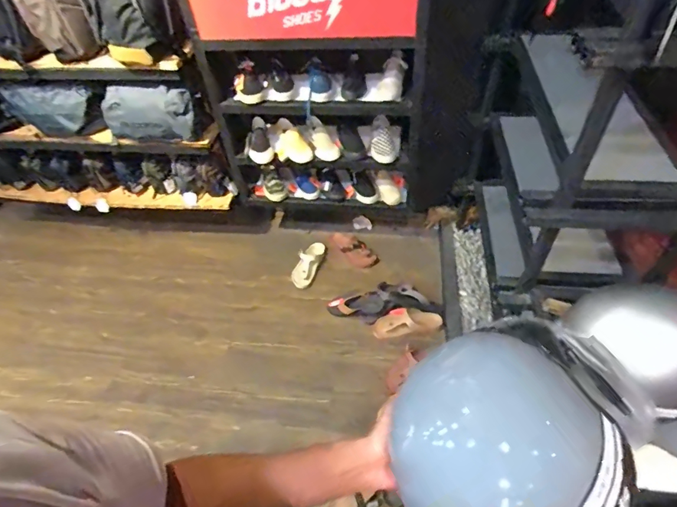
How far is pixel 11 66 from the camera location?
1.756 metres

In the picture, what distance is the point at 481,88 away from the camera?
63.87 inches

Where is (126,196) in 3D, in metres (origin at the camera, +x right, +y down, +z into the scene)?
(-1.021, -0.277, 2.017)

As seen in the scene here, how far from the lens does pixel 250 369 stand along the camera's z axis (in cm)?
172.5

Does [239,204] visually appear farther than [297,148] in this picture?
Yes

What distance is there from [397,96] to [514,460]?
141.0cm

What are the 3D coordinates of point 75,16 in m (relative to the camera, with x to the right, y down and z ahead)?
(-0.991, -0.895, 1.584)

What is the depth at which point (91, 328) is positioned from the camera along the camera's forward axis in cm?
199.0

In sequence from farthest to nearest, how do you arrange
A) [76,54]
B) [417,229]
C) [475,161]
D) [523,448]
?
[417,229], [475,161], [76,54], [523,448]

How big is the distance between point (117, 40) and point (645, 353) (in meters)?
1.704

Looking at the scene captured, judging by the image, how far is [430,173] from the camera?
6.353 feet

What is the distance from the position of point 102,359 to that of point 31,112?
1.164 metres

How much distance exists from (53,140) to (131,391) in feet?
4.062

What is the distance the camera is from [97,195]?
2039 millimetres

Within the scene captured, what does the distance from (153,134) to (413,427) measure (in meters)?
1.659

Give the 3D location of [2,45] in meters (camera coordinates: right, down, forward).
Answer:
(-1.330, -0.824, 1.662)

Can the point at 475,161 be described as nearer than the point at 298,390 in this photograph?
No

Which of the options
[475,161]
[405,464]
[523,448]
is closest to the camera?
[523,448]

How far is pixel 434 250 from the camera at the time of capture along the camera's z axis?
207.9 centimetres

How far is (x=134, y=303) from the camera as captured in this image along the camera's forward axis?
1993 millimetres

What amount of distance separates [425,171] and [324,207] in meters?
0.525

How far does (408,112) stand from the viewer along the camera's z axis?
1674mm

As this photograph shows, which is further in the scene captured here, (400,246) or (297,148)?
(400,246)
